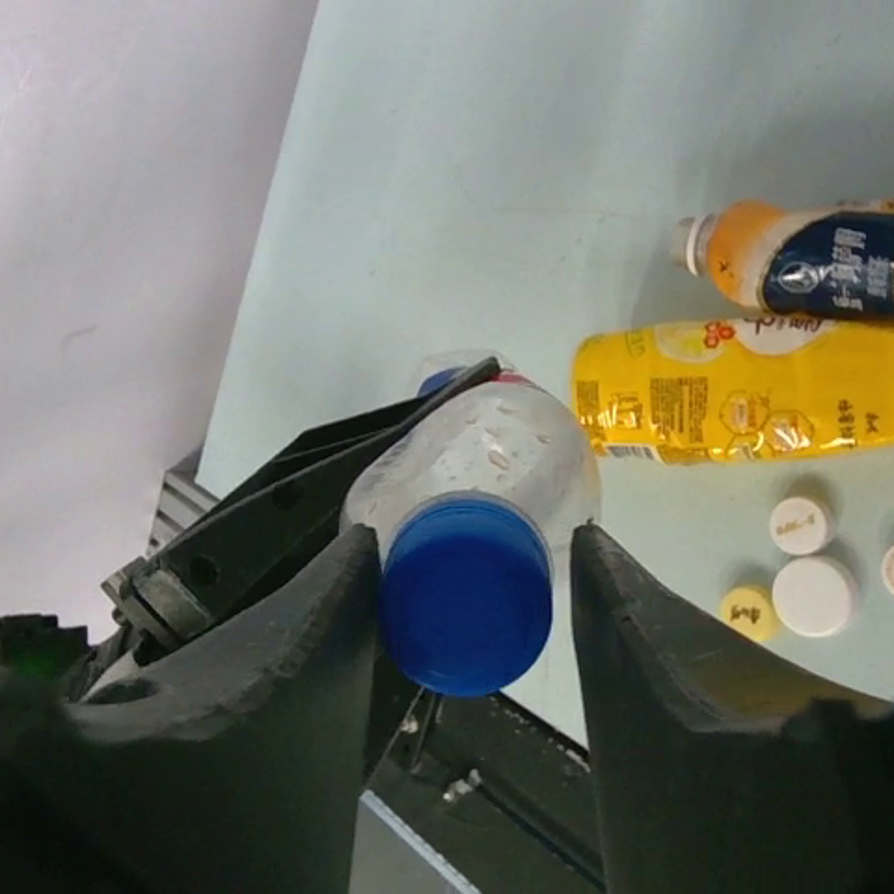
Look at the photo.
Q1. If the image were rotated 180 degrees, which side of the white cap at x=814, y=585 would the blue bottle cap at x=468, y=582 be on, right or left?
A1. right

Q2. By the rule that equal-sized things look smaller with distance, which of two equal-sized objects at these positions would seem smallest, the blue bottle cap at x=468, y=582 or the yellow cap at x=742, y=604?
A2. the yellow cap

Q3. If something struck the yellow bottle at x=775, y=386 on its left as seen in the photo, would the yellow bottle at x=775, y=386 move toward the middle or the edge of the frame?
A3. the edge

Q4. Picture this frame reflected across its horizontal center line. On which side of the blue bottle cap at x=468, y=582, left or right, does the yellow bottle at x=775, y=386 land?
A4. right

Q5. If the camera's view of one object were obstructed by the other after lining them up, which would be doing the obstructing, the white cap at x=814, y=585 or the blue bottle cap at x=468, y=582?
A5. the blue bottle cap

Q6. If I poke the white cap at x=814, y=585 on its right side, will it slide toward the centre of the photo?
A6. yes

